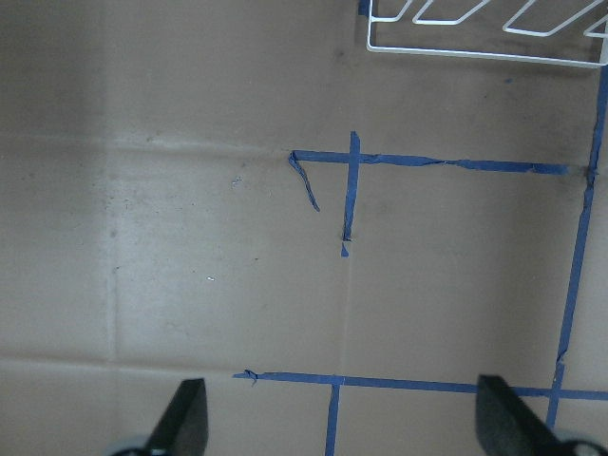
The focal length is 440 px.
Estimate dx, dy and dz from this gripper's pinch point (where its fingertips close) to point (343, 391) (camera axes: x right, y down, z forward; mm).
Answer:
(29, 123, 327)

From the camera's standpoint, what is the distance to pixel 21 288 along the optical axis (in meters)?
0.47

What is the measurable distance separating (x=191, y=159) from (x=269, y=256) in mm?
128

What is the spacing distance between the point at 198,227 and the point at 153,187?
6.1cm

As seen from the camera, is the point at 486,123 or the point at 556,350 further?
the point at 556,350

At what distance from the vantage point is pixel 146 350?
1.587ft

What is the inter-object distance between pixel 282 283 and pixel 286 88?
7.82 inches

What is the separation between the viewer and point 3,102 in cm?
44.2

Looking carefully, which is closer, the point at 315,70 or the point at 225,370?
the point at 315,70

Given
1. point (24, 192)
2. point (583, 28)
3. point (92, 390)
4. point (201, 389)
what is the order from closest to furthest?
point (201, 389)
point (583, 28)
point (24, 192)
point (92, 390)

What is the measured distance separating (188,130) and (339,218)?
17.6 cm

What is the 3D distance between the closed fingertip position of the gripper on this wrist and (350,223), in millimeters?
304

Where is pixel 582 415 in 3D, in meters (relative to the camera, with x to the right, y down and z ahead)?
(0.306, 0.208, 0.485)

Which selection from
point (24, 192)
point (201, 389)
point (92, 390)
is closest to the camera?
point (201, 389)

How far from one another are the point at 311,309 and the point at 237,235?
0.363ft

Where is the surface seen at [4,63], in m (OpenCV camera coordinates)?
(-0.300, -0.164, 0.436)

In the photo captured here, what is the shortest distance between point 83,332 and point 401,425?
0.36 m

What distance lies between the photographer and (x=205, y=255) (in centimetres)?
46.4

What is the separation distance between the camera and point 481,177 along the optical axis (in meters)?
0.45

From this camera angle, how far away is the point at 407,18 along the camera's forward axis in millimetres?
420

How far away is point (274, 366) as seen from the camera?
0.48 metres

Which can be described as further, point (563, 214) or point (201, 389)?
point (563, 214)

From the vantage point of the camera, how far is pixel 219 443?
1.645ft

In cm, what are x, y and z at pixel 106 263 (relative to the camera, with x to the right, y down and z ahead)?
(-21.1, 3.8, 46.8)

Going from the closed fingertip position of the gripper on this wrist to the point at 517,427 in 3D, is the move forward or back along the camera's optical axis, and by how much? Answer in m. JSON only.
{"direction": "back", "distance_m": 0.044}

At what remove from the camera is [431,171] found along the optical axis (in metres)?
0.45

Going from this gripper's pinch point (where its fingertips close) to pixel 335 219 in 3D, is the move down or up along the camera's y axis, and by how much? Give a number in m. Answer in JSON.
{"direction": "up", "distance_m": 0.066}
